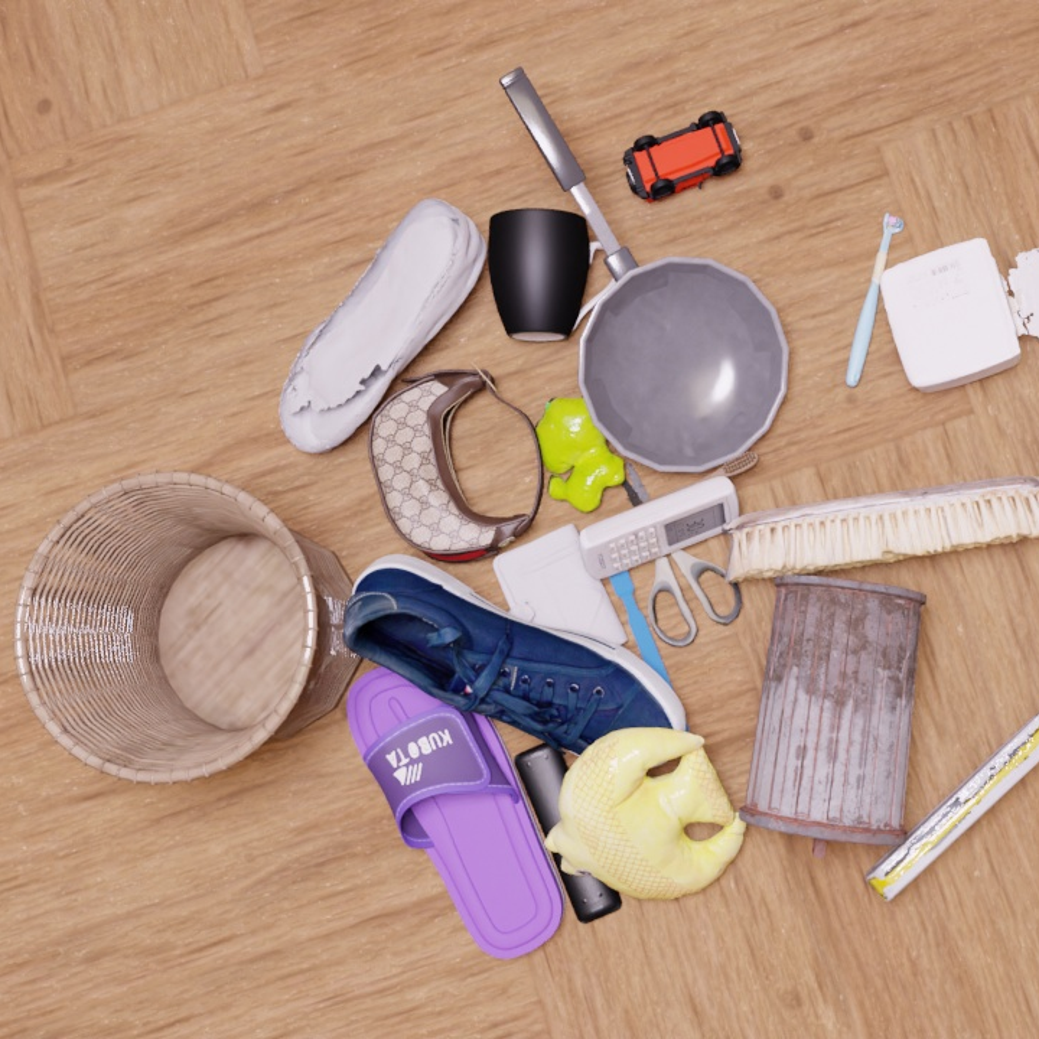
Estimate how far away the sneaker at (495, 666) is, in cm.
104.1
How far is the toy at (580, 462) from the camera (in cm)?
113.0
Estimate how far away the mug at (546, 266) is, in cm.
113.0
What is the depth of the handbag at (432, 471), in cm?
112.1
